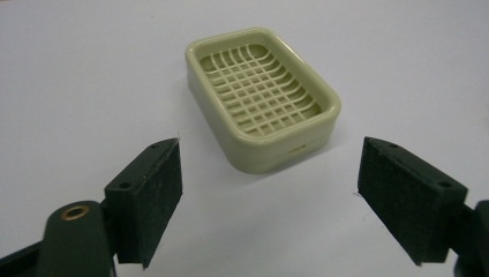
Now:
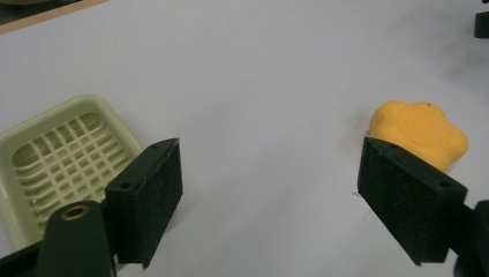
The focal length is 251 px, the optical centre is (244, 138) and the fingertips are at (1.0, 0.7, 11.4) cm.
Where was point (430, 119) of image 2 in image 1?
out of view
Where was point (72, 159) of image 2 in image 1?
[244, 75]
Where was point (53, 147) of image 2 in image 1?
[228, 63]
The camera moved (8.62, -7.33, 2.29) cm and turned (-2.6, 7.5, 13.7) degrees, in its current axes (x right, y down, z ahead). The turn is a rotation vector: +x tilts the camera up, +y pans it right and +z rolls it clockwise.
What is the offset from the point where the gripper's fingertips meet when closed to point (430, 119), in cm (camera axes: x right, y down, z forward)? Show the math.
Same point in image 1: out of view, so can't triangulate
Depth by eye ≈ 18.0 cm
Right of the camera ≈ 13.5 cm
Down from the camera ≈ -1.4 cm
From the fingertips = (right, down, depth) - fingertips = (13.5, -1.4, 18.0) - (1.0, 0.7, 11.4) = (12.5, -2.1, 6.6) cm
Would the fingertips close on that exact spot? no
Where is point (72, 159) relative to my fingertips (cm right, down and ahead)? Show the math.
Same point in image 1: (244, 75)
Lens distortion: small
With the camera's turn undone = (244, 75) rotated by (2.6, -7.5, -13.7) degrees = (194, 68)
Shift in x = 194 - 72 = 122 px
Pixels from centre = 194 - 244 = -50 px
Depth = (focal length · move right - pixels from centre · move ahead) / shift = (251 · 8.62 - (-50) · 2.29) / 122 = (2163.62 - (-114.5)) / 122 = 2278.12 / 122 = 18.7 cm
Right of the camera ≈ -13.0 cm
Down from the camera ≈ 1.6 cm
From the fingertips = (right, down, depth) - fingertips = (-13.0, 1.6, 18.7) - (1.0, 0.7, 11.4) = (-14.0, 0.9, 7.3) cm
Would the fingertips close on that exact spot? no
